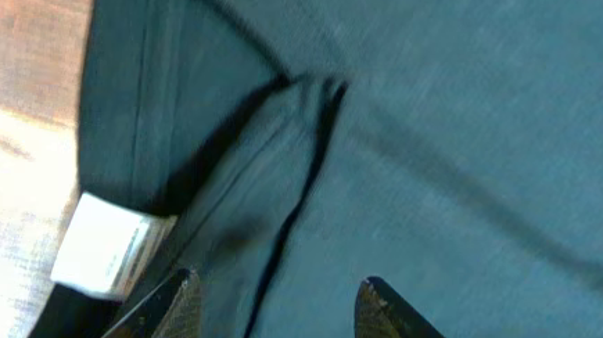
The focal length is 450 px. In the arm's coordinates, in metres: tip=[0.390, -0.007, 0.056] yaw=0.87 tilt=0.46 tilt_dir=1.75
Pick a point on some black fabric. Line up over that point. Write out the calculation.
Black fabric: at (472, 25)
Going straight down, the gripper lands at: (224, 215)
Gap right in the picture ≈ 0.103 m
Gap up in the picture ≈ 0.070 m
Picture right, in the arm's axes = (cos(yaw), sin(yaw)) = (cos(0.87), sin(0.87)) = (0.645, 0.764)
Picture up, in the arm's axes = (-sin(yaw), cos(yaw)) = (-0.764, 0.645)
Move = gap right × picture right + gap up × picture up = 0.103 × (0.645, 0.764) + 0.070 × (-0.764, 0.645) = (0.013, 0.124) m
Target = tip + move = (0.390, -0.007) + (0.013, 0.124) = (0.403, 0.117) m
Length of the move = √(0.013² + 0.124²) = 0.125 m
Lined up to begin with (within 0.02 m)? 0.125 ≥ 0.02, so no
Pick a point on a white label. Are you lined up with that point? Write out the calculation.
White label: at (115, 236)
Going straight down, the gripper lands at: (224, 215)
Gap right in the picture ≈ -0.036 m
Gap up in the picture ≈ -0.005 m
Picture right, in the arm's axes = (cos(yaw), sin(yaw)) = (cos(0.87), sin(0.87)) = (0.645, 0.764)
Picture up, in the arm's axes = (-sin(yaw), cos(yaw)) = (-0.764, 0.645)
Move = gap right × picture right + gap up × picture up = -0.036 × (0.645, 0.764) + (-0.005) × (-0.764, 0.645) = (-0.019, -0.031) m
Target = tip + move = (0.390, -0.007) + (-0.019, -0.031) = (0.371, -0.038) m
Length of the move = √((-0.019)² + (-0.031)²) = 0.036 m
Lined up (within 0.02 m)? 0.036 ≥ 0.02, so no
